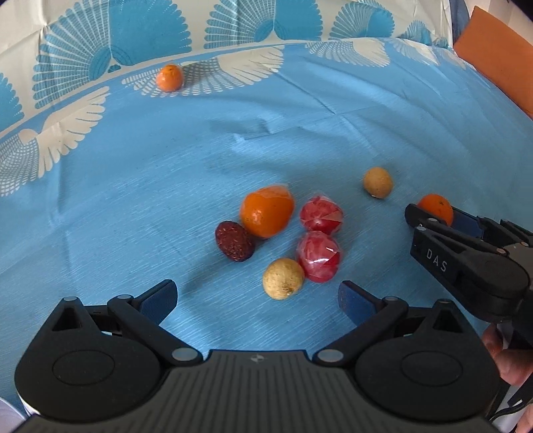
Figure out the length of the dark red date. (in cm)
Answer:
3.1
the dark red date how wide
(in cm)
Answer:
2.2
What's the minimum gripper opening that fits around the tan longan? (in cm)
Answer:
2.7
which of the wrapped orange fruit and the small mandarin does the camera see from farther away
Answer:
small mandarin
